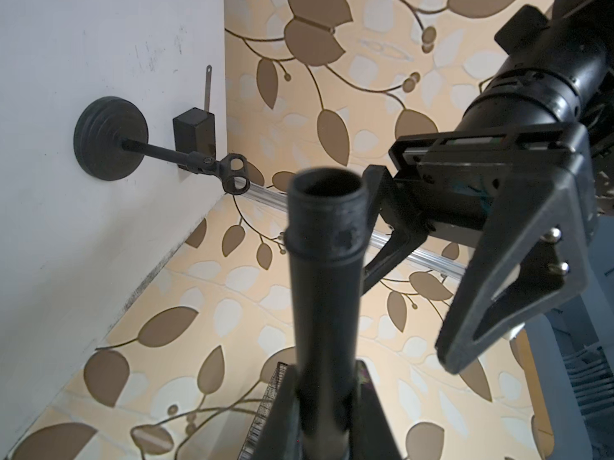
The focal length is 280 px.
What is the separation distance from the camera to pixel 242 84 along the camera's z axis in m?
0.70

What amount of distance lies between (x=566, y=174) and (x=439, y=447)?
636mm

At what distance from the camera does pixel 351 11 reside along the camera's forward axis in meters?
0.55

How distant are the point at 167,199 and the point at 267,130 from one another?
31.6 centimetres

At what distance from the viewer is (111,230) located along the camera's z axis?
1.555 feet

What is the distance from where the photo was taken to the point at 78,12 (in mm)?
322

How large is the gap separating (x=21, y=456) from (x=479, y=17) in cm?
102.3

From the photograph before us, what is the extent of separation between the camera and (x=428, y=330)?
71.9 cm

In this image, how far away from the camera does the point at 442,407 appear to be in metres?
0.61

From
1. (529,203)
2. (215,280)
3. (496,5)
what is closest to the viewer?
(529,203)

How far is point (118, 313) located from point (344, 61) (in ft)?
2.19

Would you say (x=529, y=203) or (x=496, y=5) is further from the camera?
(x=496, y=5)

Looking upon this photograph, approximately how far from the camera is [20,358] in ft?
1.29

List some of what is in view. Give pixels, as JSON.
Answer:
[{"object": "black stand pole", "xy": [324, 244]}]

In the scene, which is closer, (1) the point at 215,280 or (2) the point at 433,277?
(1) the point at 215,280

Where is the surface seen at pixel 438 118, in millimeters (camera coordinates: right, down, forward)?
(301, -239, 623)

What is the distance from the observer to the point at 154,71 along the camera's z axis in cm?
45.4

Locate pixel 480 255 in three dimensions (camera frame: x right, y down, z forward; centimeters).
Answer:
(7.6, 1.0, 12.0)
